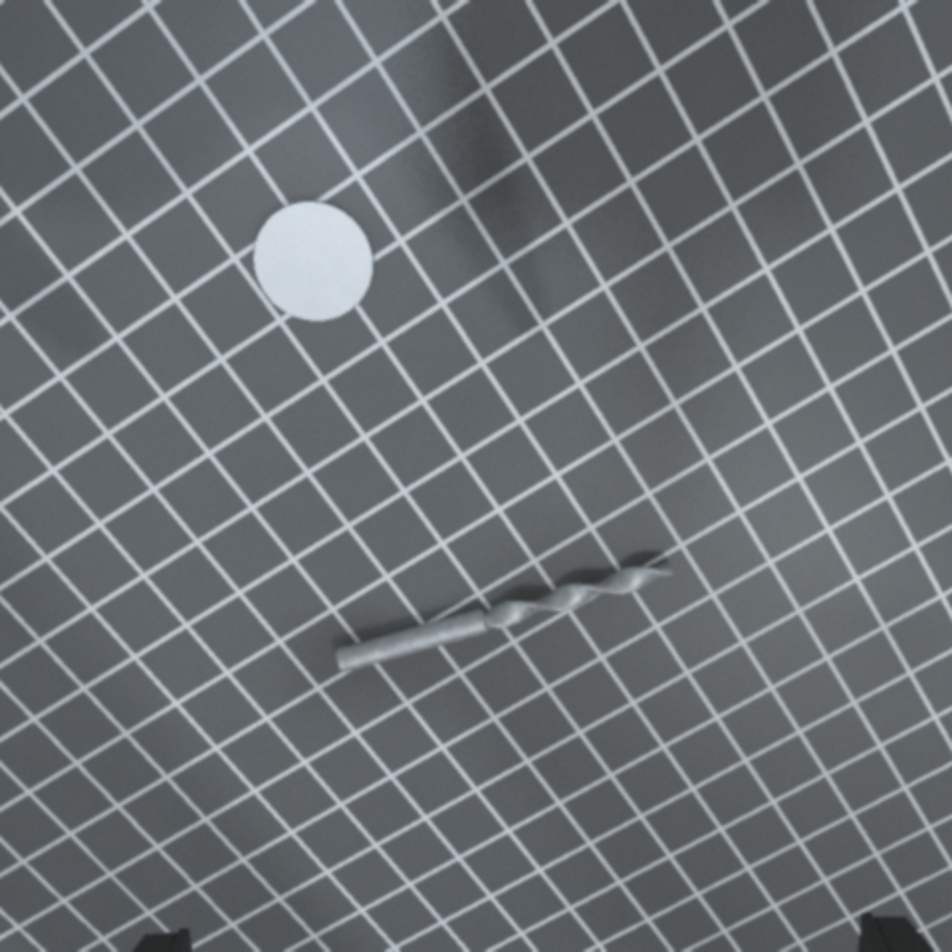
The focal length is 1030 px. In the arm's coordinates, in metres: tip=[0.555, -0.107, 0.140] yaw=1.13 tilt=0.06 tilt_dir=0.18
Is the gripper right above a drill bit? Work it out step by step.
Drill bit: pixel (490, 617)
Going straight down, the gripper lands at: (502, 565)
Offset right in the image ~ -0.003 m
Offset up in the image ~ -0.010 m
Image right, in the arm's axes = (cos(yaw), sin(yaw)) = (cos(1.13), sin(1.13)) = (0.427, 0.904)
Image up, in the arm's axes = (-sin(yaw), cos(yaw)) = (-0.904, 0.427)
Move = offset right * image right + offset up * image up = -0.003 * (0.427, 0.904) + (-0.010) * (-0.904, 0.427) = (0.008, -0.007) m
New position = tip + move = (0.555, -0.107) + (0.008, -0.007) = (0.563, -0.114) m
Distance to move = sqrt(0.008**2 + (-0.007)**2) = 0.011 m
Lined up (within 0.02 m)? 0.011 < 0.02, so yes
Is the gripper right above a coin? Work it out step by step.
Coin: pixel (314, 260)
Going straight down, the gripper lands at: (502, 565)
Offset right in the image ~ -0.035 m
Offset up in the image ~ 0.067 m
Image right, in the arm's axes = (cos(yaw), sin(yaw)) = (cos(1.13), sin(1.13)) = (0.427, 0.904)
Image up, in the arm's axes = (-sin(yaw), cos(yaw)) = (-0.904, 0.427)
Move = offset right * image right + offset up * image up = -0.035 * (0.427, 0.904) + 0.067 * (-0.904, 0.427) = (-0.076, -0.003) m
New position = tip + move = (0.555, -0.107) + (-0.076, -0.003) = (0.479, -0.110) m
Distance to move = sqrt((-0.076)**2 + (-0.003)**2) = 0.076 m
Lined up (within 0.02 m)? 0.076 >= 0.02, so no
